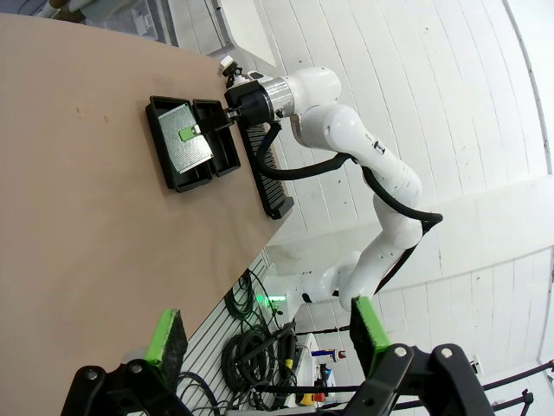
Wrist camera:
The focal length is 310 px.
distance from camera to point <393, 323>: 2.35 m
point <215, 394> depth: 0.74 m
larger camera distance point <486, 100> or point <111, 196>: point <486, 100>
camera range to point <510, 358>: 2.12 m
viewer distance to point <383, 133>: 2.02 m
